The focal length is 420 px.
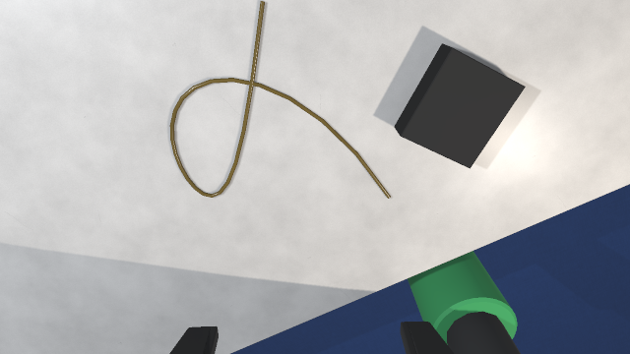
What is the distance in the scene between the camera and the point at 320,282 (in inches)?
16.79

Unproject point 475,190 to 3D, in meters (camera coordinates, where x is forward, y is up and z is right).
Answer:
(0.390, -0.012, 0.148)

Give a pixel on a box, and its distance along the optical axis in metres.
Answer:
(457, 106), 0.329 metres

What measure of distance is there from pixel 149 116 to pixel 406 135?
0.689 ft

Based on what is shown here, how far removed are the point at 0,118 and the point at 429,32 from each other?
0.35 metres

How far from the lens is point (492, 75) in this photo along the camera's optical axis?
0.32m

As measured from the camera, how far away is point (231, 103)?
34.7cm

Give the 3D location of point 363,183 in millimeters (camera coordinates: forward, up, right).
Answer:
(382, -6, 44)

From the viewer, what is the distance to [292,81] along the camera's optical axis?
0.34 m

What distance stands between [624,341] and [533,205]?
5.686 feet

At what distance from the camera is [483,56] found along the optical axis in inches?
13.37

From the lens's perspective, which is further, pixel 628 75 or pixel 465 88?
pixel 628 75

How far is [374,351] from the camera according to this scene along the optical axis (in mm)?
1631

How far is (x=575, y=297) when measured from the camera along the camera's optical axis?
155.9 centimetres

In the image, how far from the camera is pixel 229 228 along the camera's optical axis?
396 mm

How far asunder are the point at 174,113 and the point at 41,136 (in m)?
0.11

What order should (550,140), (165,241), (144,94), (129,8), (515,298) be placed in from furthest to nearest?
(515,298), (165,241), (550,140), (144,94), (129,8)

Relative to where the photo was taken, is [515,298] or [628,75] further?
[515,298]
